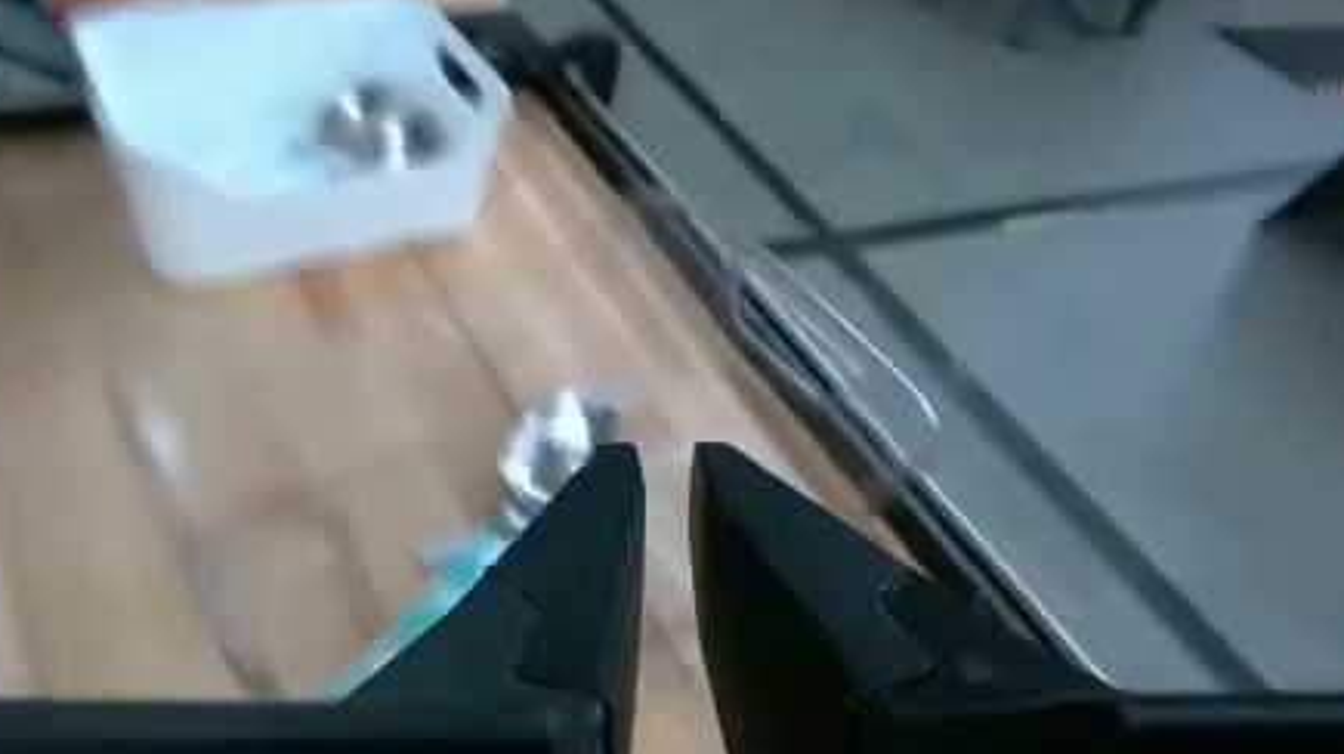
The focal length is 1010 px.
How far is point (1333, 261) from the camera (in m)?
2.523
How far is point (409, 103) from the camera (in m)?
0.609
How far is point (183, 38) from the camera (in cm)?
54.0
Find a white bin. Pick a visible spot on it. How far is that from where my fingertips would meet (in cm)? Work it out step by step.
Where the fingertips would meet: pixel (688, 493), depth ≈ 10.9 cm
White bin: pixel (214, 72), depth ≈ 56.3 cm
Forward = object depth - fingertip depth = 56.3 - 10.9 = 45.4 cm
Right of the fingertips ≈ -22.1 cm
Down from the fingertips ≈ -15.8 cm
Straight-line distance = sqrt(forward^2 + right^2 + down^2) = sqrt(45.4^2 + (-22.1)^2 + (-15.8)^2) = 52.9 cm
